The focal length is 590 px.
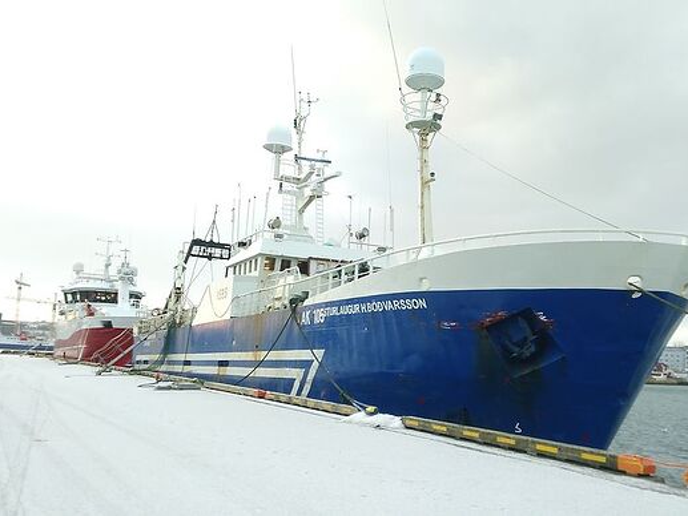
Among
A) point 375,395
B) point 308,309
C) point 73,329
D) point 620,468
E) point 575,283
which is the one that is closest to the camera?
point 620,468

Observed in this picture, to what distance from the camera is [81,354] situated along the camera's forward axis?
42.8 metres

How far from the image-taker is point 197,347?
23.0 meters

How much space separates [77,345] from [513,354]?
138ft

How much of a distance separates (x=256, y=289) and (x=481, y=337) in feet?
35.7

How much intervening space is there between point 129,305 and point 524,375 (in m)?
43.1

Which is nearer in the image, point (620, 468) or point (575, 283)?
point (620, 468)

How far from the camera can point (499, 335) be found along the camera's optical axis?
960 cm

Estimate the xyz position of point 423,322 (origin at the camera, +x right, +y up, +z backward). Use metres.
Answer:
(1.44, -1.16, -10.56)

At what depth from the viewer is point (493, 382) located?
32.1 ft

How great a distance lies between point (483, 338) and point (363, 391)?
328 centimetres

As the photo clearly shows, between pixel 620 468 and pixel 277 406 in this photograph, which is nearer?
pixel 620 468

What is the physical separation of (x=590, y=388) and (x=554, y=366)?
2.07 feet

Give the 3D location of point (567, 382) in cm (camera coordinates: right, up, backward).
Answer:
(353, -196, -914)

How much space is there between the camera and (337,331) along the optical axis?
42.0 feet

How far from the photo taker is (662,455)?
54.5 ft

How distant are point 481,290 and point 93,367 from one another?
107 feet

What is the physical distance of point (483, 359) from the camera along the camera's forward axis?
980 centimetres

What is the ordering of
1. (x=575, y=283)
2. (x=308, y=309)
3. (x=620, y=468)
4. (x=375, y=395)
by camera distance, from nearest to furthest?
(x=620, y=468) → (x=575, y=283) → (x=375, y=395) → (x=308, y=309)

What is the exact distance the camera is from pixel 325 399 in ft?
44.0

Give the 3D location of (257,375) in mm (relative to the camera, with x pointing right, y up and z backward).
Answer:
(-2468, -3374, -17016)

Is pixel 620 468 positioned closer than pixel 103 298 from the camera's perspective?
Yes

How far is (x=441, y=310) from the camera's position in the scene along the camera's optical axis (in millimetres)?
10296
